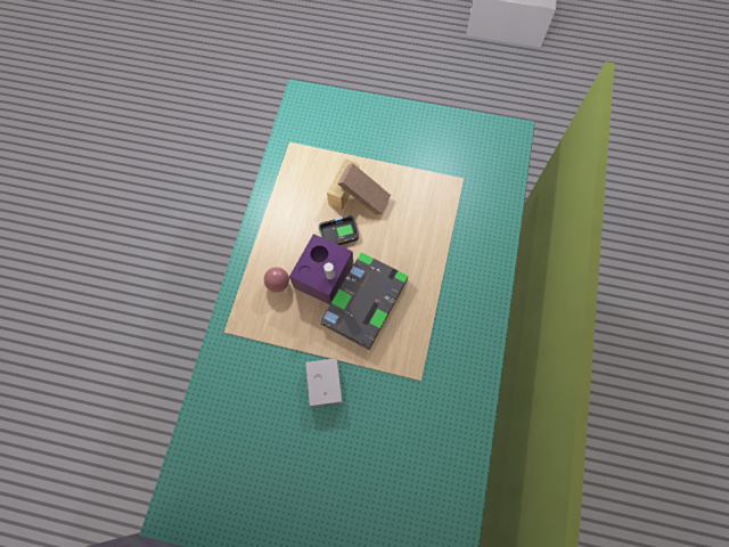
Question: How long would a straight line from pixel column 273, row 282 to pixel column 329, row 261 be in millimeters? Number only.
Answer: 130

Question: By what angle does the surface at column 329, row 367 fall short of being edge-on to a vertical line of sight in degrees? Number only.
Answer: 90

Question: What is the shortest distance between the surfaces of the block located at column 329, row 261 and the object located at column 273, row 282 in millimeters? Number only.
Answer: 8

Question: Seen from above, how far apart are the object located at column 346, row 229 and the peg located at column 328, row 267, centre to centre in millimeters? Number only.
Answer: 133

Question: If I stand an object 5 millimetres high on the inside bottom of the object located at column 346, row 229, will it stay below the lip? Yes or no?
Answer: yes

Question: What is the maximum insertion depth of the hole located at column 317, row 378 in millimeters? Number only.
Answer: 4

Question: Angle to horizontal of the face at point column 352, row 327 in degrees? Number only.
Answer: 0

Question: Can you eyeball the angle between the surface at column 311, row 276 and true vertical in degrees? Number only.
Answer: 84

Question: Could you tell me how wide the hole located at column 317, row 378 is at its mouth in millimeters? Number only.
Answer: 18

